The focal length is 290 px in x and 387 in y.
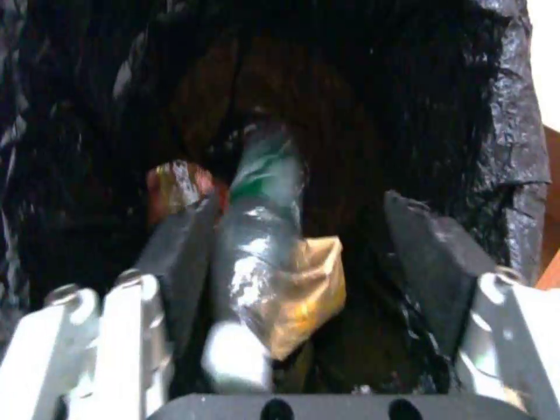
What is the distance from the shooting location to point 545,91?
0.365 meters

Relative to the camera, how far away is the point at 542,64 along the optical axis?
36.7 centimetres
